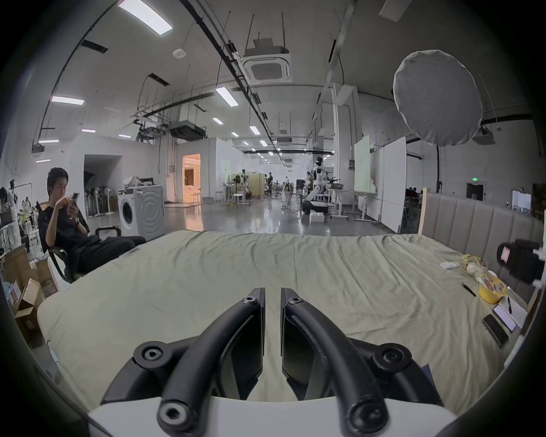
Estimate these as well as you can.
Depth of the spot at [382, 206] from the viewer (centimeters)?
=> 308.6
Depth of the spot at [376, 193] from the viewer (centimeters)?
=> 332.5
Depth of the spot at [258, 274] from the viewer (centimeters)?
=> 56.8
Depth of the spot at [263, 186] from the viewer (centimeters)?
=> 728.6
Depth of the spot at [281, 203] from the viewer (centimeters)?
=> 606.9
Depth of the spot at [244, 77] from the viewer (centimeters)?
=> 323.5
